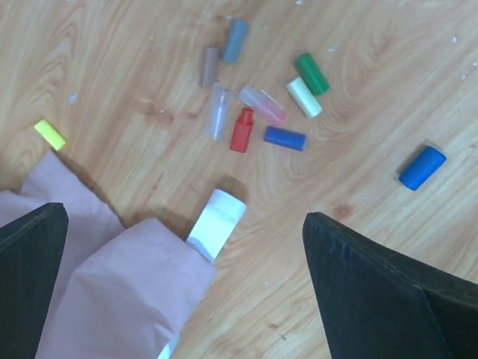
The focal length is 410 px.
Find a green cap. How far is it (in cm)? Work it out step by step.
Position in the image: (310, 73)
Edges: (299, 56), (323, 93)
Size in pixels = √((323 - 299)² + (93 - 56)²) = 44 px
True size ≈ 3.1 cm
Distance from the camera = focal length · true size / size in pixels = 410 · 3.1 / 44 = 28.9 cm
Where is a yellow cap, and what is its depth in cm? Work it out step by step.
Position in the image: (54, 139)
Edges: (38, 123), (62, 147)
Size in pixels = √((62 - 38)² + (147 - 123)²) = 34 px
True size ≈ 3.1 cm
Distance from the camera = focal length · true size / size in pixels = 410 · 3.1 / 34 = 37.4 cm
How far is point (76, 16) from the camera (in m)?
0.34
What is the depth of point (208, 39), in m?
0.32
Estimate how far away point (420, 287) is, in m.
0.08
